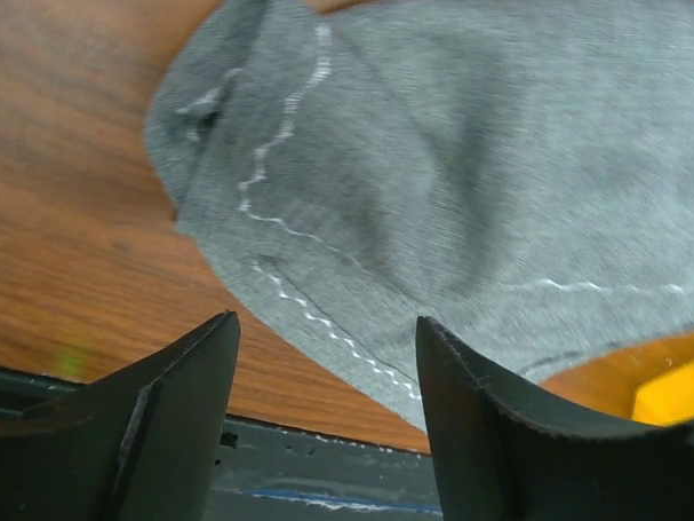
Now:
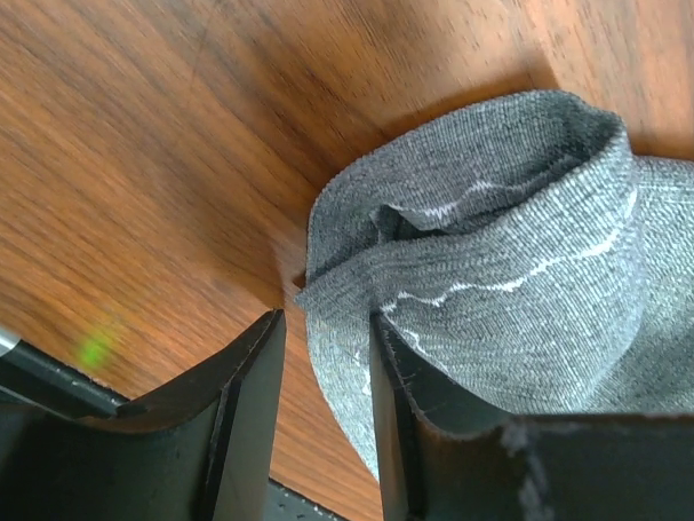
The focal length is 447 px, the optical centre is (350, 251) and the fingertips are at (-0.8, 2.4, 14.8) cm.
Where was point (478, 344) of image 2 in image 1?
[307, 194]
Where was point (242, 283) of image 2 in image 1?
[135, 236]
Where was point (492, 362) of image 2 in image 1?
[326, 206]
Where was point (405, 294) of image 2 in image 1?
[243, 184]
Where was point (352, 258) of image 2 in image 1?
[195, 175]
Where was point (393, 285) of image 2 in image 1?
[232, 182]
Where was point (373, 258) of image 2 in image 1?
[207, 167]
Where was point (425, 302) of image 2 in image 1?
[256, 181]
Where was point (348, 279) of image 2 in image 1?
[202, 193]
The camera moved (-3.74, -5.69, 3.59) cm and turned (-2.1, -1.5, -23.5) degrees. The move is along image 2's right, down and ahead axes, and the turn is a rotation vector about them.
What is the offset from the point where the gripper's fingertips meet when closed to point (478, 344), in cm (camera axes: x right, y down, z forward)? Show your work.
Match in image 1: (307, 194)
Lens distortion: small
Corrected for the turn = (307, 194) rotated by (2.1, 1.5, 23.5) degrees = (348, 168)
Disparity in y = 168 - 344 = -176 px
Pixels from centre = 168 - 251 = -83 px
Depth = (focal length · move down - pixels from centre · move ahead) / disparity = (447 · (-5.69) - (-83) · 3.59) / (-176) = (-2543.43 - (-297.97)) / (-176) = -2245.46 / (-176) = 12.8 cm
Right of the camera = (x - centre x) · depth / focal length = (478 - 350) · 12.8 / 447 = 3.7 cm
Down from the camera = (y - centre y) · depth / focal length = (344 - 251) · 12.8 / 447 = 2.7 cm
From the fingertips = (right, down, depth) - fingertips = (3.7, 2.7, 12.8) - (-0.8, 2.4, 14.8) = (4.5, 0.3, -2.0) cm
Would closing now pinch that exact spot? maybe
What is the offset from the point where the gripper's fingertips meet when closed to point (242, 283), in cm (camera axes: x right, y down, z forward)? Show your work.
Match in image 1: (135, 236)
Lens distortion: small
Corrected for the turn = (135, 236) rotated by (2.1, 1.5, 23.5) degrees = (175, 139)
Disparity in y = 139 - 283 = -144 px
Pixels from centre = 139 - 251 = -112 px
Depth = (focal length · move down - pixels from centre · move ahead) / disparity = (447 · (-5.69) - (-112) · 3.59) / (-144) = (-2543.43 - (-402.08)) / (-144) = -2141.35 / (-144) = 14.9 cm
Right of the camera = (x - centre x) · depth / focal length = (242 - 350) · 14.9 / 447 = -3.6 cm
Down from the camera = (y - centre y) · depth / focal length = (283 - 251) · 14.9 / 447 = 1.1 cm
From the fingertips = (right, down, depth) - fingertips = (-3.6, 1.1, 14.9) - (-0.8, 2.4, 14.8) = (-2.8, -1.3, 0.1) cm
Would closing now pinch that exact spot? maybe
